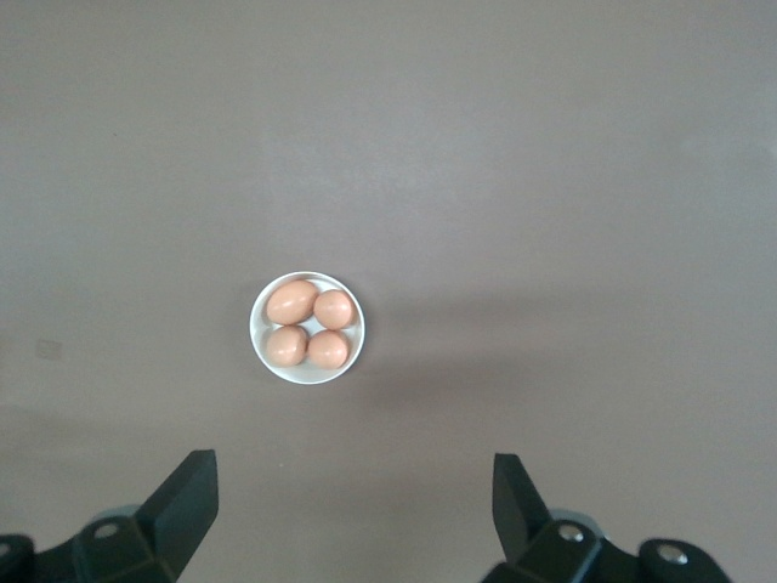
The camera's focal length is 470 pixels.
**which way to nudge the arm for the bowl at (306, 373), left or right**
left

**The topmost egg is the target. How far do I shift sideways and vertically to align in cm? Roughly is fine.**
left 9 cm / up 1 cm

**How far forward along the gripper's axis does the bowl sit relative to the gripper's fingertips in cm? Roughly is fine.**
roughly 33 cm

**how much further does the gripper need to advance to be level with the topmost egg
Give it in cm. Roughly is fine.**
roughly 33 cm

